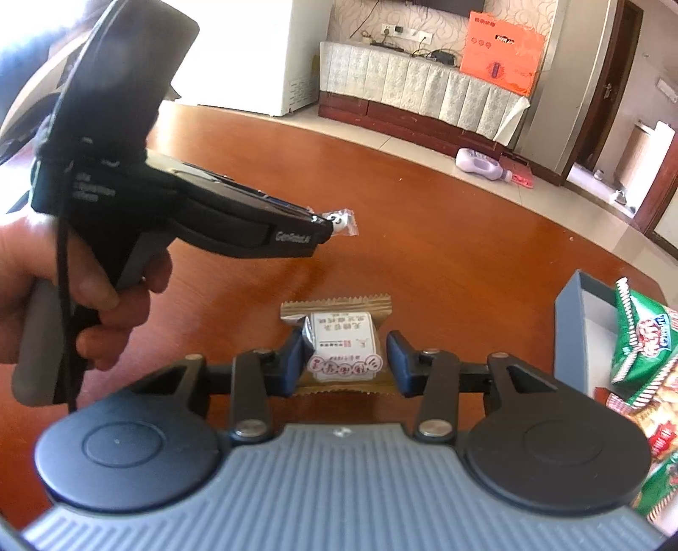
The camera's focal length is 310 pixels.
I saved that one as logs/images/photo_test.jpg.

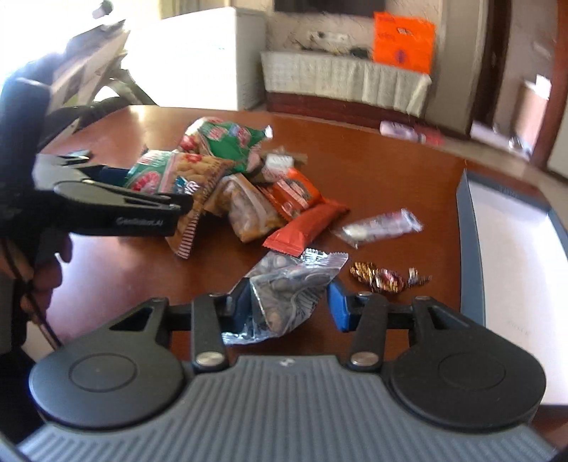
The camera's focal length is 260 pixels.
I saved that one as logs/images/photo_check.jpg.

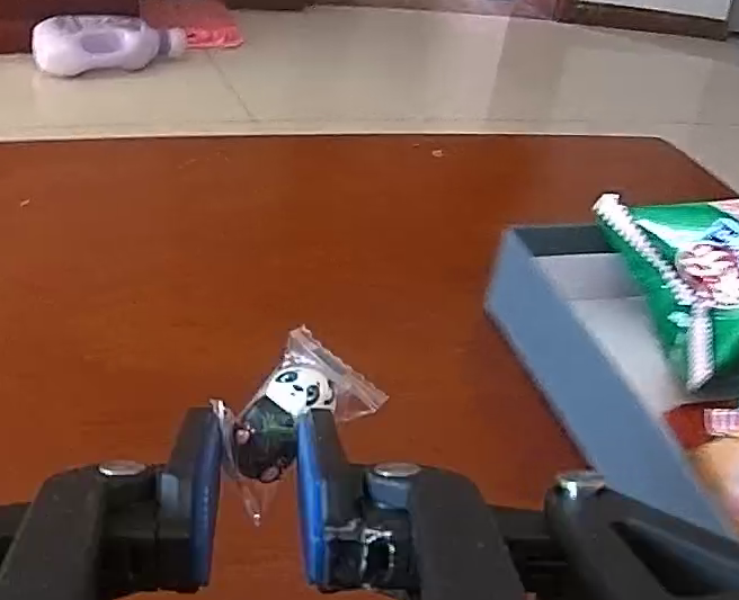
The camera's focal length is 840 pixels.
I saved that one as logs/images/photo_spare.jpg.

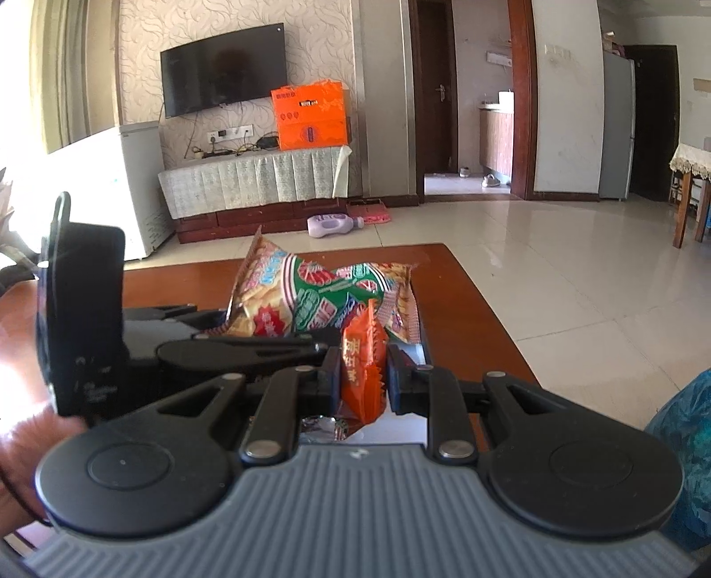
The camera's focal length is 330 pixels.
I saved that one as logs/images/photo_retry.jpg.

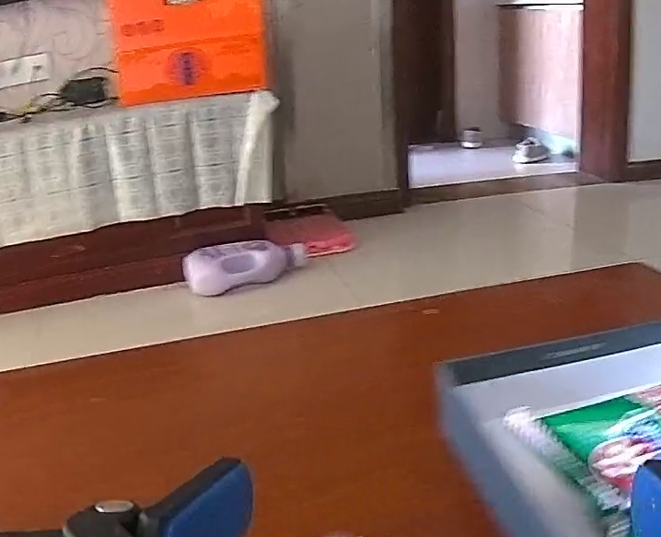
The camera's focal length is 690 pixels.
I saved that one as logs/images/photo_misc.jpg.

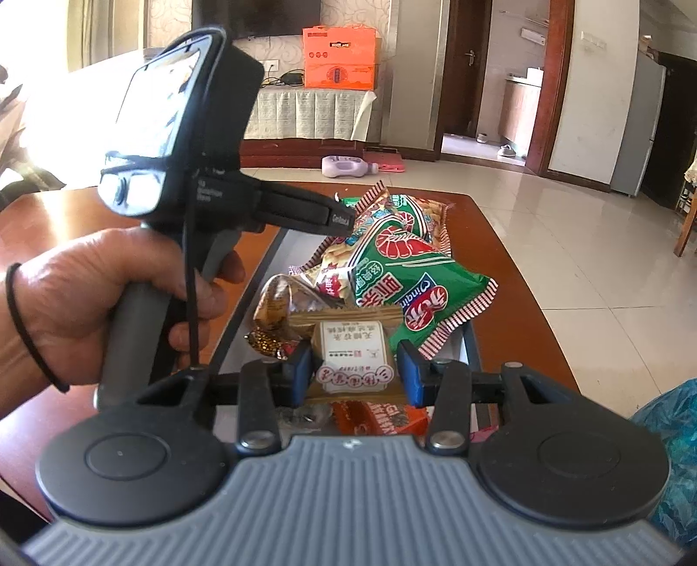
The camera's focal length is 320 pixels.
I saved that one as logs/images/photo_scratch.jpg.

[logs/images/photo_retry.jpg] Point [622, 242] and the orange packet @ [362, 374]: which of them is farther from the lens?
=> point [622, 242]
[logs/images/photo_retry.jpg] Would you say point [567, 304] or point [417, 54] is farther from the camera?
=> point [417, 54]
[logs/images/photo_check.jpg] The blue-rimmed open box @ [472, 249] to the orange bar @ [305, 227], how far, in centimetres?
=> 16.7
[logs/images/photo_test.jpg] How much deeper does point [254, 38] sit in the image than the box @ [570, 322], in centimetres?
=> 127.0
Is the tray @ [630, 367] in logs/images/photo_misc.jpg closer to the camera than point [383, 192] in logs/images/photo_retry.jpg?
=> yes
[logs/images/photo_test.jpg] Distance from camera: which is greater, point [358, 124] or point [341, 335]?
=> point [358, 124]
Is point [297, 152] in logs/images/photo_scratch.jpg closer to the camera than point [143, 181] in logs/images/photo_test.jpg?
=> no
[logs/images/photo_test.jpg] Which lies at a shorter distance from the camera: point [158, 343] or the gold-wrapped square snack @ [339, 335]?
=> gold-wrapped square snack @ [339, 335]
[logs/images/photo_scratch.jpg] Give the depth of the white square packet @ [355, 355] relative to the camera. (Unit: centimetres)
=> 11.4
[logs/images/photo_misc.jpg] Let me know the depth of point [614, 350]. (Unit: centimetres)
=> 36.8
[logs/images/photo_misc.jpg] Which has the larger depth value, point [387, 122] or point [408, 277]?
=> point [387, 122]
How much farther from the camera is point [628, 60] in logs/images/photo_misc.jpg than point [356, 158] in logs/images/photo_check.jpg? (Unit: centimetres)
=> 217.4
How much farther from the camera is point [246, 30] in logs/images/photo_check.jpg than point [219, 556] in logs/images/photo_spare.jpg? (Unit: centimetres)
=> 136.2
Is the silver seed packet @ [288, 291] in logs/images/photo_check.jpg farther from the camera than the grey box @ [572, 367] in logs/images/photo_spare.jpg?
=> no
